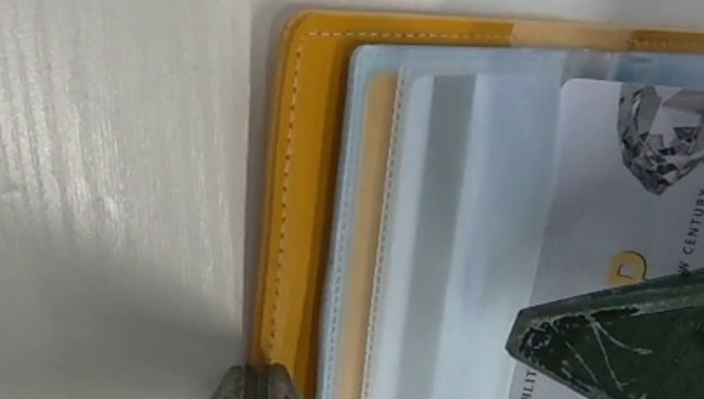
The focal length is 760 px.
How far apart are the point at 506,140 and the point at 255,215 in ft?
0.194

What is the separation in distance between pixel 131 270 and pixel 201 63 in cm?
3.7

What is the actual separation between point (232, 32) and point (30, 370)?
6.6 centimetres

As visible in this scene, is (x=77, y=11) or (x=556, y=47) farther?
(x=556, y=47)

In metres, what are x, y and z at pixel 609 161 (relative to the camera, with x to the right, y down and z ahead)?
(0.056, -0.008, 0.176)

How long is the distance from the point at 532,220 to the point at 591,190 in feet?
0.047

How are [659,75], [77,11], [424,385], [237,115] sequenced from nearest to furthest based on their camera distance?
[77,11]
[237,115]
[424,385]
[659,75]

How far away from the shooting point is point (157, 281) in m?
0.129

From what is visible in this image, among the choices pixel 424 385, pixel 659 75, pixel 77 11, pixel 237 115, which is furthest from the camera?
pixel 659 75

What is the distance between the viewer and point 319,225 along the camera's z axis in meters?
0.144

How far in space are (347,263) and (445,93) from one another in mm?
38

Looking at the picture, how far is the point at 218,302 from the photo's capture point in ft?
0.453

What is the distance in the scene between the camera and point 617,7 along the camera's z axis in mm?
193

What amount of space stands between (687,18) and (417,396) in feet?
0.407

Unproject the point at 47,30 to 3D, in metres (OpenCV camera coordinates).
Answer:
(-0.044, -0.025, 0.108)

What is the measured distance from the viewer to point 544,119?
17.3cm

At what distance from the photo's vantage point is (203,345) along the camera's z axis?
0.453 ft

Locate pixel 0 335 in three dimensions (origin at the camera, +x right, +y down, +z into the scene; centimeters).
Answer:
(-5.6, 2.1, 11.3)

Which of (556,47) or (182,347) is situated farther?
(556,47)

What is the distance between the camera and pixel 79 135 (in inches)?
4.51

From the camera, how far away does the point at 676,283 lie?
0.142 metres

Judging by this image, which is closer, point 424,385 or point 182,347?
point 182,347

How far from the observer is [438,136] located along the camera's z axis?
0.154 metres
